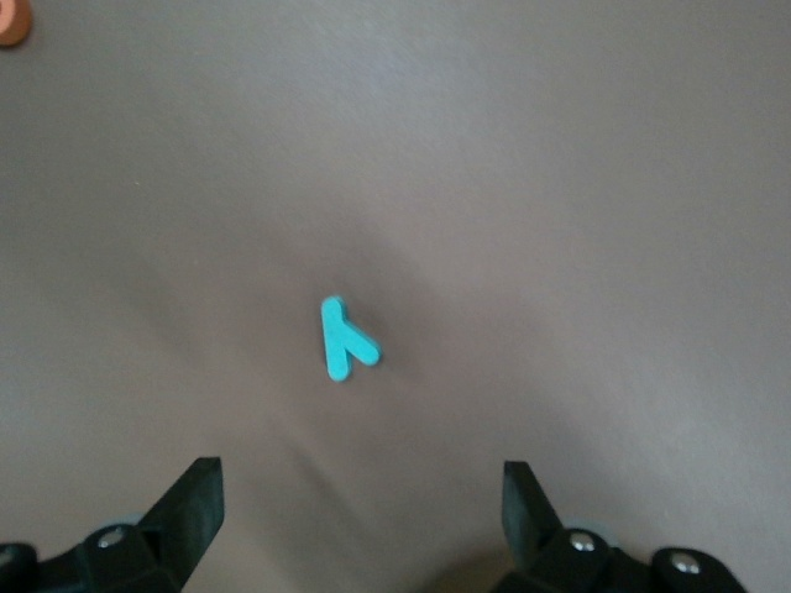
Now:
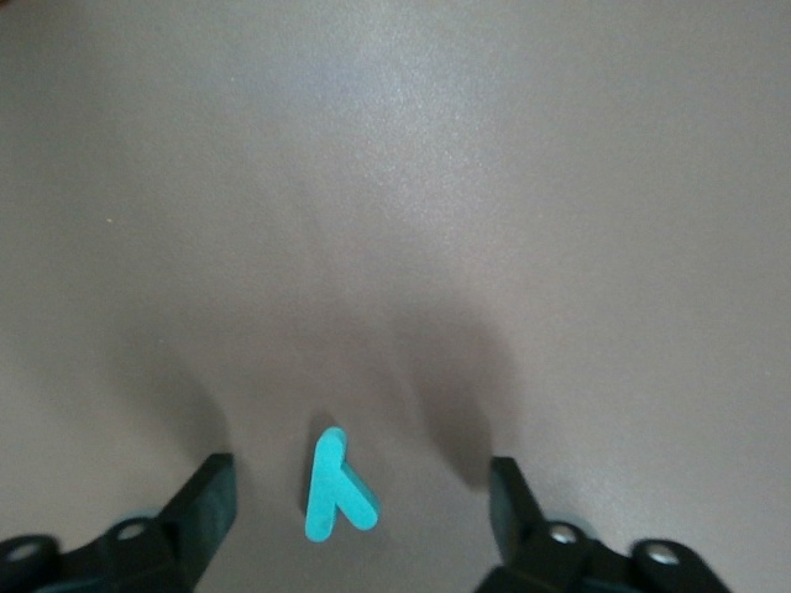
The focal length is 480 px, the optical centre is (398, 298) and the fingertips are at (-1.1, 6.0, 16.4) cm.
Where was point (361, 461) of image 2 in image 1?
[359, 315]
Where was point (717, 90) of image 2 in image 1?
out of view
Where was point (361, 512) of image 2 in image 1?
[364, 350]
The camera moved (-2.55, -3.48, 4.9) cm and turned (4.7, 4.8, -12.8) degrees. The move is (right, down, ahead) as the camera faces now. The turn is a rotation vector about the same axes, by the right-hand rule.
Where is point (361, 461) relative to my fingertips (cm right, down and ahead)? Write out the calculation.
Match in image 1: (359, 315)
Lens distortion: small
Without the rotation = (359, 315) rotated by (-4.7, -4.8, 12.8) degrees = (311, 341)
Parallax in y = 341 - 461 = -120 px
Pixels from centre = 341 - 298 = 43 px
Depth = (focal length * move down - pixels from centre * move ahead) / parallax = (480 * (-3.48) - 43 * 4.9) / (-120) = (-1670.4 - 210.7) / (-120) = -1881.1 / (-120) = 15.7 cm
Right of the camera = (x - centre x) * depth / focal length = (361 - 398) * 15.7 / 480 = -1.2 cm
Down from the camera = (y - centre y) * depth / focal length = (461 - 298) * 15.7 / 480 = 5.3 cm
Offset = (right, down, depth) - fingertips = (-1.2, 5.3, 15.7) - (-1.1, 6.0, 16.4) = (-0.1, -0.7, -0.7) cm
Between the fingers? yes
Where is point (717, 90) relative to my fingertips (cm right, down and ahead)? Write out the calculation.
Match in image 1: out of view, so can't triangulate
Estimated depth ≈ 15.2 cm
Right of the camera ≈ 10.2 cm
Down from the camera ≈ -6.7 cm
Offset = (right, down, depth) - fingertips = (10.2, -6.7, 15.2) - (-1.1, 6.0, 16.4) = (11.3, -12.7, -1.2) cm
Between the fingers? no
